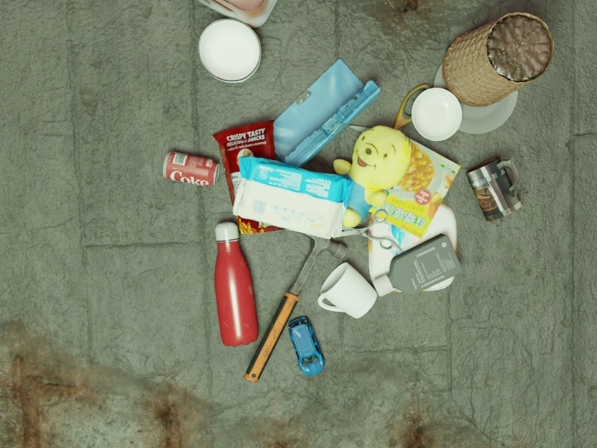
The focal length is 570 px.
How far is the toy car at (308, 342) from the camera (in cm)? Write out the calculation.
Endpoints: (296, 317), (315, 374)
Real span ≈ 12.1 cm
Span in pixels = sqrt((315 - 296)^2 + (374 - 317)^2) = 60 px
Depth = focal length * real span / span in pixels = 570 * 12.1 / 60 = 115.0 cm
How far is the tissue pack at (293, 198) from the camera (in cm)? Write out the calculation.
Endpoints: (238, 184), (346, 208)
Real span ≈ 20.0 cm
Span in pixels = sqrt((346 - 238)^2 + (208 - 184)^2) = 111 px
Depth = focal length * real span / span in pixels = 570 * 20.0 / 111 = 102.7 cm
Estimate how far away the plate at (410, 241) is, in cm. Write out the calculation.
Endpoints: (368, 247), (456, 247)
Real span ≈ 18.3 cm
Span in pixels = 456 - 368 = 88 px
Depth = focal length * real span / span in pixels = 570 * 18.3 / 88 = 118.5 cm
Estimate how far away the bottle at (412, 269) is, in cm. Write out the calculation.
Endpoints: (375, 288), (455, 252)
Real span ≈ 17.7 cm
Span in pixels = sqrt((455 - 375)^2 + (288 - 252)^2) = 88 px
Depth = focal length * real span / span in pixels = 570 * 17.7 / 88 = 114.6 cm
